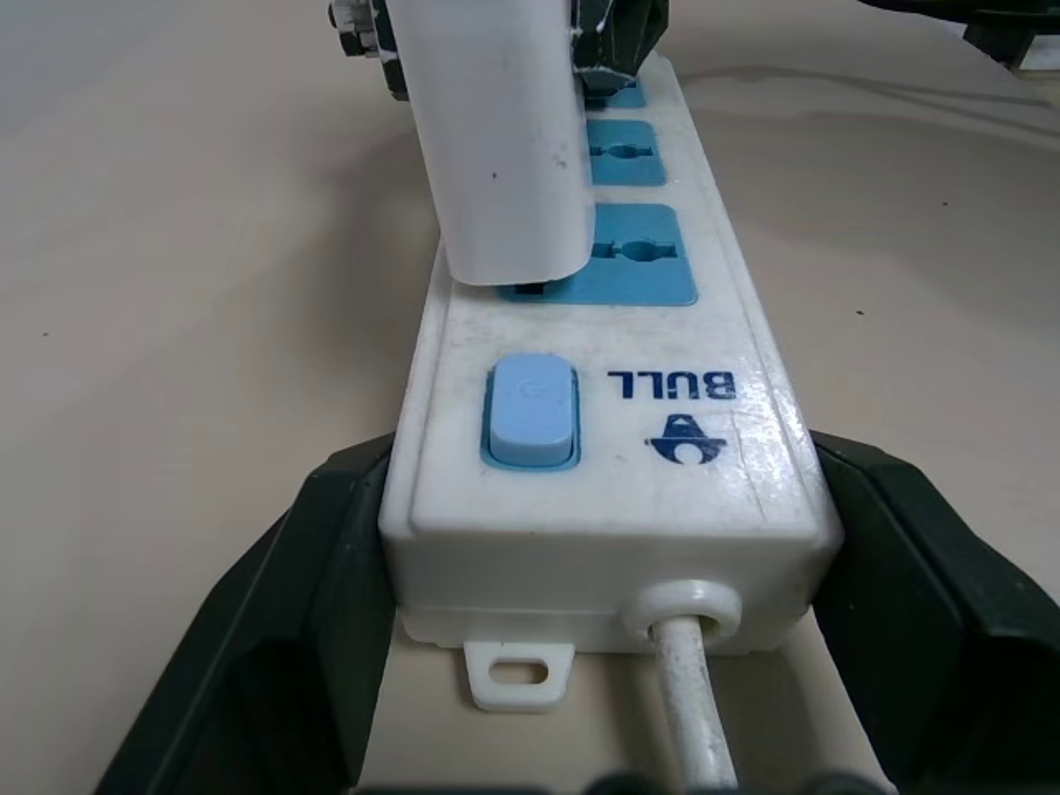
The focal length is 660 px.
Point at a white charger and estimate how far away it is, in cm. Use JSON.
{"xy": [497, 148], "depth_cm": 8.5}
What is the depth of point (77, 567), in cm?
10.8
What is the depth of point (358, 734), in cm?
7.2
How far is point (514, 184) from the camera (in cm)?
9.0
